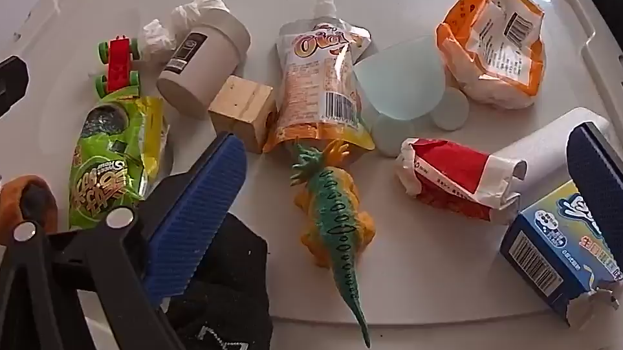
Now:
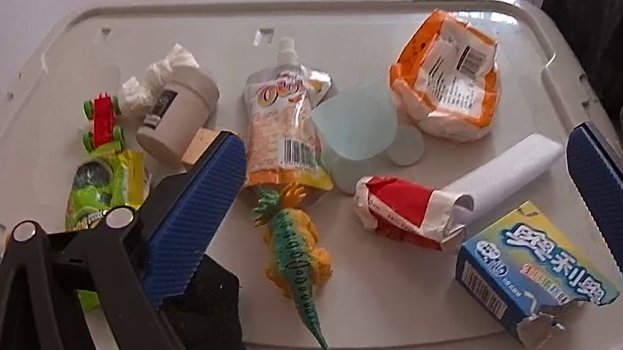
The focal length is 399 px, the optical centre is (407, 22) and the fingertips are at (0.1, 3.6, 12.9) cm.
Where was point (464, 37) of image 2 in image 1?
[512, 3]
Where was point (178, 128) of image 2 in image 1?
[204, 75]
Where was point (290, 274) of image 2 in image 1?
[332, 240]
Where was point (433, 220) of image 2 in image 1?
[490, 186]
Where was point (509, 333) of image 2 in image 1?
[554, 311]
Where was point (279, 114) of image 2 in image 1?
[319, 65]
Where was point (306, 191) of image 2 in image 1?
[349, 149]
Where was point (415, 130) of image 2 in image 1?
[460, 93]
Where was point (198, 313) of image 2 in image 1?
[225, 284]
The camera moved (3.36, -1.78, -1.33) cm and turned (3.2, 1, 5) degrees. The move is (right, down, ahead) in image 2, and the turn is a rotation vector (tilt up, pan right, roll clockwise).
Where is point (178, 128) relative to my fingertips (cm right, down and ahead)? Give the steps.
Same point in image 1: (204, 75)
Lens distortion: too large to triangulate
Depth ≈ 26.2 cm
Right of the camera ≈ -17.6 cm
Down from the camera ≈ 8.1 cm
Offset = (right, down, depth) - fingertips = (-17.6, 8.1, 26.2) - (0.1, 3.6, 12.9) = (-17.7, 4.5, 13.3) cm
Would closing now pinch that exact spot? no
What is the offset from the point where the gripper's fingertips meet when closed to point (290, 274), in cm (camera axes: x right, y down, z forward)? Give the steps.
Same point in image 1: (332, 240)
Lens distortion: too large to triangulate
Depth ≈ 17.6 cm
Right of the camera ≈ -6.3 cm
Down from the camera ≈ 13.5 cm
Offset = (right, down, depth) - fingertips = (-6.3, 13.5, 17.6) - (0.1, 3.6, 12.9) = (-6.4, 9.9, 4.7) cm
Would closing now pinch that exact spot? no
